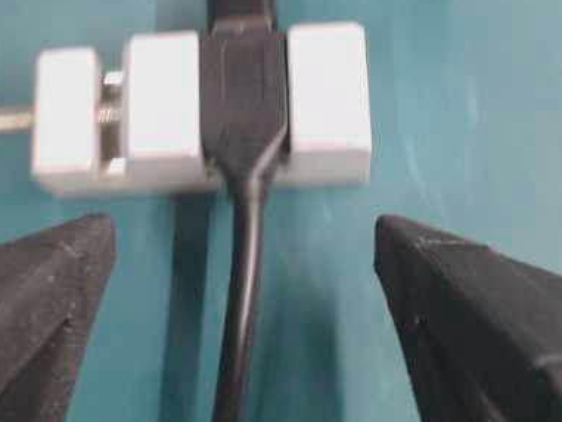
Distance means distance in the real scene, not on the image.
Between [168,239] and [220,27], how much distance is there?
43 millimetres

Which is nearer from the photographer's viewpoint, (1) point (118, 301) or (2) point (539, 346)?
(2) point (539, 346)

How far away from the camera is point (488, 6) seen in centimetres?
20.0

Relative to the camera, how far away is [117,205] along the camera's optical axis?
0.620 ft

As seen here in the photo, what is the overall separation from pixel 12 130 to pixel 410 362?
100mm

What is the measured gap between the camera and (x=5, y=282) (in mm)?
119

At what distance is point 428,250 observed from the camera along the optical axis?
13.4cm

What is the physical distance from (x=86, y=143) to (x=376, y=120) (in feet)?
0.194

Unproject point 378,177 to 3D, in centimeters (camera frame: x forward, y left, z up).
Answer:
(18.8, -1.9, 0.7)

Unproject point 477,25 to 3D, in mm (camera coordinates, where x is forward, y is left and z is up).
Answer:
(199, -41, 39)

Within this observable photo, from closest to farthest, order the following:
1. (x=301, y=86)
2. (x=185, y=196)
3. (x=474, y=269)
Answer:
(x=474, y=269) → (x=301, y=86) → (x=185, y=196)

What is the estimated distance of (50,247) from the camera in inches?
5.39

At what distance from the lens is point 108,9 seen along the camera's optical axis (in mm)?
204

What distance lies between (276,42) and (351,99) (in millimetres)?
18

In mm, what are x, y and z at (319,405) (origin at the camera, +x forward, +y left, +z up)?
(175, -7, -36)

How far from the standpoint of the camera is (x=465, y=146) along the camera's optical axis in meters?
0.190

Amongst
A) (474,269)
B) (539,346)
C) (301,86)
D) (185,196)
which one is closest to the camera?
(539,346)

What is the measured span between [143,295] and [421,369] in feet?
0.211

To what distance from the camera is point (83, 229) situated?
0.149 m

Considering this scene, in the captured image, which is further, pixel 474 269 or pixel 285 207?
pixel 285 207

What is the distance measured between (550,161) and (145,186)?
8.0 centimetres

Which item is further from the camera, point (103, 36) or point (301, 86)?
point (103, 36)

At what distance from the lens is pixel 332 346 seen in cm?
17.8
